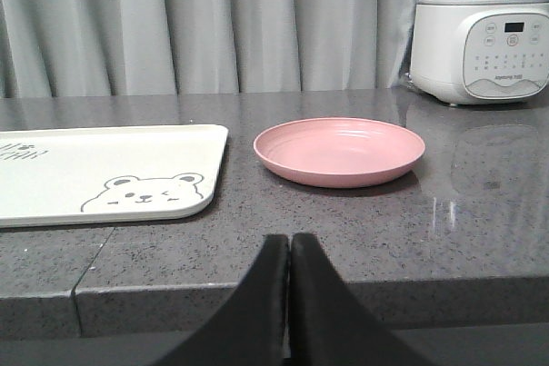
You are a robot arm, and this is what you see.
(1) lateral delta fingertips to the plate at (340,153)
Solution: Right 6.5 cm
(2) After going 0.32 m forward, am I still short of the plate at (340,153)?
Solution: Yep
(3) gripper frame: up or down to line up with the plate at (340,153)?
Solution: Down
